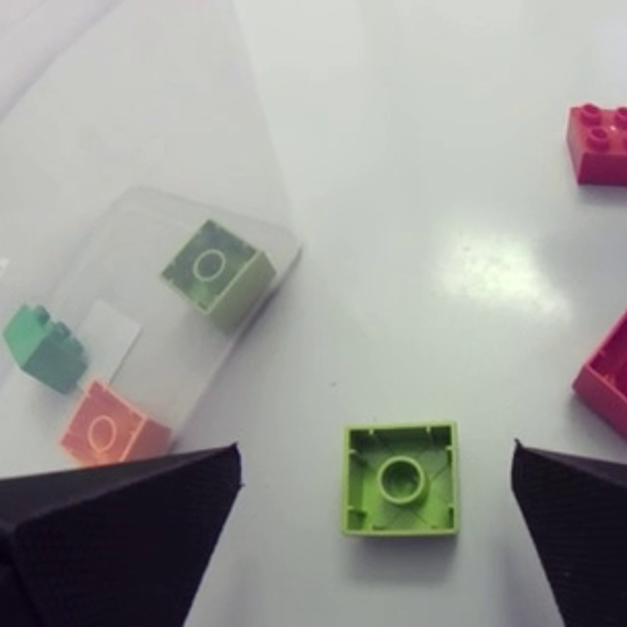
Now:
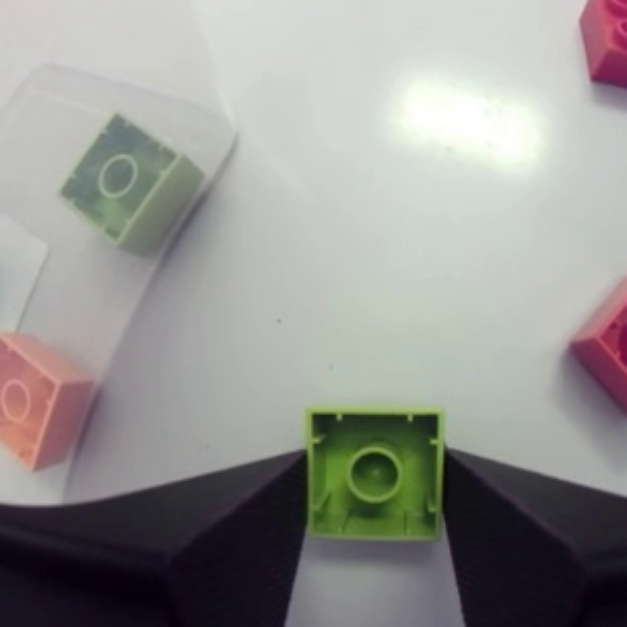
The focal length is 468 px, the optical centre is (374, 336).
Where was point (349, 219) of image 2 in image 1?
[390, 306]
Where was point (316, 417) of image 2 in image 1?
[353, 434]
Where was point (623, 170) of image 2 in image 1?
[608, 250]
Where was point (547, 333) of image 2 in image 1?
[554, 383]
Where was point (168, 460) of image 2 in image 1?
hidden
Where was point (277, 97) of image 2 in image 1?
[333, 218]
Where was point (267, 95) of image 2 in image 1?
[325, 217]
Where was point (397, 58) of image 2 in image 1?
[424, 185]
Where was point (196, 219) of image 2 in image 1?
[268, 309]
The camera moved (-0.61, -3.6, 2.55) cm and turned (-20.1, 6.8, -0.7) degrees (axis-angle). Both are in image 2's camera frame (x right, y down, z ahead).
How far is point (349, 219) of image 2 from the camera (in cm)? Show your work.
In image 1: (390, 306)
Lens distortion: small
Without the rotation = (390, 306) rotated by (20.1, -6.8, 0.7) degrees = (334, 129)
Parallax in y = 129 − 219 = -90 px
Pixels from centre = 129 − 336 = -207 px
Depth = (focal length × move down − pixels from centre × move ahead) ÷ parallax = (468 × (-3.6) − (-207) × 2.55) ÷ (-90) = (-1684.8 − (-527.85)) ÷ (-90) = -1156.95 ÷ (-90) = 12.9 cm
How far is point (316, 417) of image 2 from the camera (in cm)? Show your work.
In image 1: (353, 434)
Lens distortion: small
Without the rotation = (353, 434) rotated by (20.1, -6.8, 0.7) degrees = (297, 267)
Parallax in y = 267 − 417 = -150 px
Pixels from centre = 267 − 336 = -69 px
Depth = (focal length × move down − pixels from centre × move ahead) ÷ parallax = (468 × (-3.6) − (-69) × 2.55) ÷ (-150) = (-1684.8 − (-175.95)) ÷ (-150) = -1508.85 ÷ (-150) = 10.1 cm
